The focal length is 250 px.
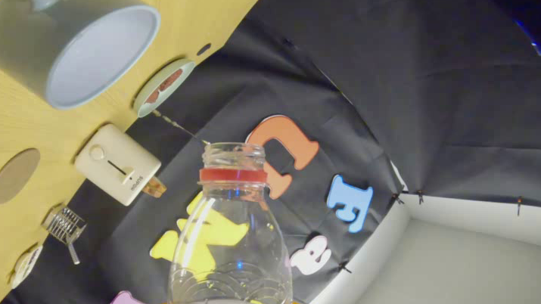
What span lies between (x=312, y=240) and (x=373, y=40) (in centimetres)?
108.0

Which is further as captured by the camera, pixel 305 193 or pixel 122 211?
pixel 305 193

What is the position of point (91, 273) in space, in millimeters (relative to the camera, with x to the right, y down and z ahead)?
(-672, 497, 646)

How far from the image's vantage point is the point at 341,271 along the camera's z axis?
1370mm

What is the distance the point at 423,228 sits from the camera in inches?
69.04

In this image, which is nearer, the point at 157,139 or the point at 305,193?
the point at 157,139

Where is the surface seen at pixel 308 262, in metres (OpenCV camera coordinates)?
(0.223, 0.659, 1.190)

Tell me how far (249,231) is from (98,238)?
2.862ft

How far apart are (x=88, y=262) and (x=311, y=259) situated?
1.081m

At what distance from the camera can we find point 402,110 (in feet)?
3.202

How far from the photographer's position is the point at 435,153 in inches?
41.86

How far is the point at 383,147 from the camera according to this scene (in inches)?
49.02

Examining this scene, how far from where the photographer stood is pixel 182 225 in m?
0.819

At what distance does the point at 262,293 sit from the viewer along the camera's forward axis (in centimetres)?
8.4

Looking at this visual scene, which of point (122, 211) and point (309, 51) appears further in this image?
point (309, 51)

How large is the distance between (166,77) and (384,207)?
1473mm

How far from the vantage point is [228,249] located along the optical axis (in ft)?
0.295

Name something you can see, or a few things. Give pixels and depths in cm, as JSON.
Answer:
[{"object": "gripped bottle", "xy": [228, 279], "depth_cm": 8.4}]
